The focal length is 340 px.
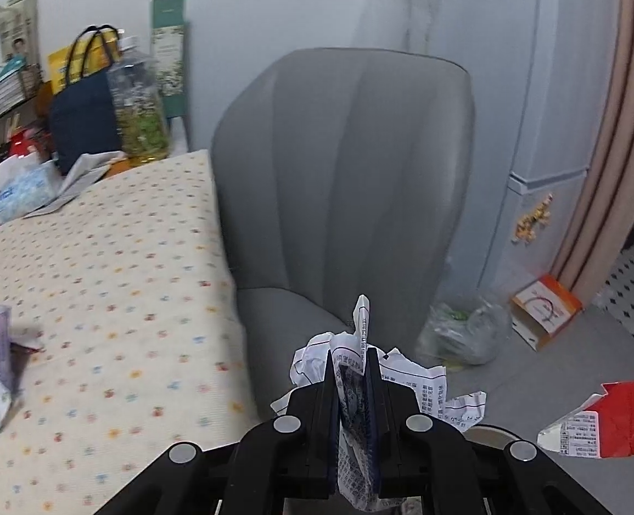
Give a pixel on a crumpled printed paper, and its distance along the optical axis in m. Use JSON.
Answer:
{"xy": [420, 379], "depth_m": 0.122}

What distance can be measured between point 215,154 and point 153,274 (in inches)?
14.48

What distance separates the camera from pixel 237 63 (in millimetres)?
844

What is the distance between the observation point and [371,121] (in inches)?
18.03

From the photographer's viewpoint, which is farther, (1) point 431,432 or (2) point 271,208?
(2) point 271,208

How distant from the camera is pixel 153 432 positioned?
170mm

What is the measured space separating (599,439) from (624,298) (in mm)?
1672

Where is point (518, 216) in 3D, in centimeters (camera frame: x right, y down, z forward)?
(54.5, -11.9, 80.1)

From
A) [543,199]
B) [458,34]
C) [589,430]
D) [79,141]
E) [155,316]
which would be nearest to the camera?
[589,430]

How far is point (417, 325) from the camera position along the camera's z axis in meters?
0.414

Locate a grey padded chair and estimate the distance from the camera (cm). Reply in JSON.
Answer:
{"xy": [344, 169], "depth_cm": 51.6}

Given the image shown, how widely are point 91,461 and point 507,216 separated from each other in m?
0.985

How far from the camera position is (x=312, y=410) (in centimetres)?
8.2

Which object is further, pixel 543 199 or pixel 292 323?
pixel 543 199

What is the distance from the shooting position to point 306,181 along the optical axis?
565 millimetres

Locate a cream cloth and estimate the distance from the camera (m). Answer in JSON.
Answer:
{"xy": [91, 273], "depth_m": 0.295}

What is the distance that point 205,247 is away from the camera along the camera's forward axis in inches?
12.79

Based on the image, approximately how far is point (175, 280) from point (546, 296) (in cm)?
124.4

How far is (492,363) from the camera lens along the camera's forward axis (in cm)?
97.4

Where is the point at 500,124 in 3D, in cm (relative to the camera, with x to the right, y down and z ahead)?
(46.9, -35.6, 73.8)
